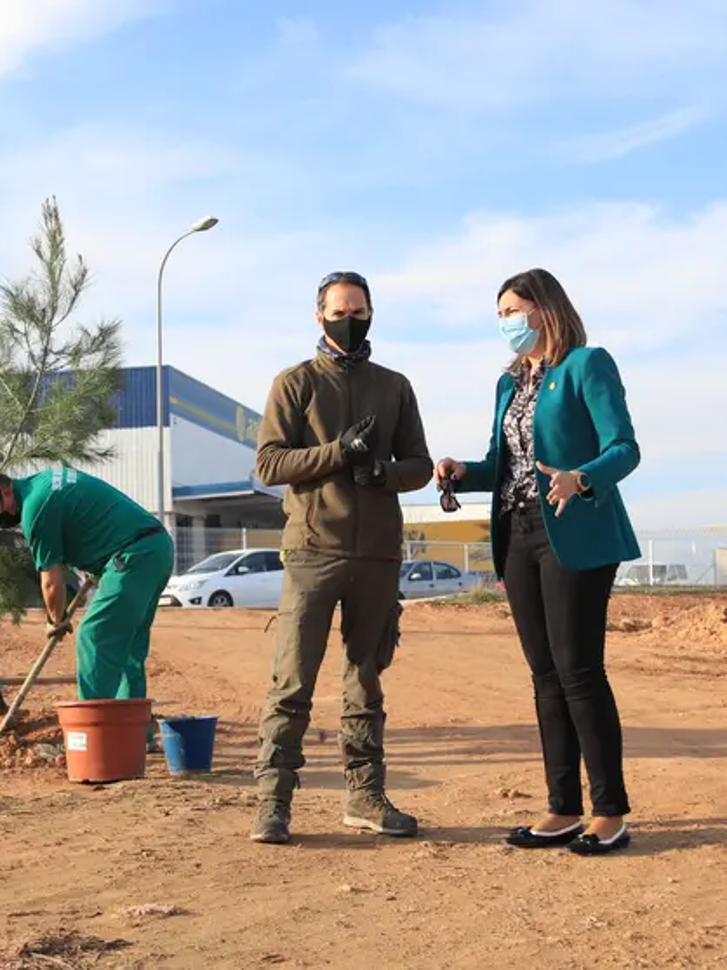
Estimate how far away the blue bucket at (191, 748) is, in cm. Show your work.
Endpoints: (158, 725), (217, 725)
Physical span ≈ 29.5 cm
Span in the image = 217 − 158 = 59 px
Focal length ≈ 1360 px
Distance from the camera = focal length × physical span ÷ span in the image = 1360 × 29.5 ÷ 59 = 680.0 cm
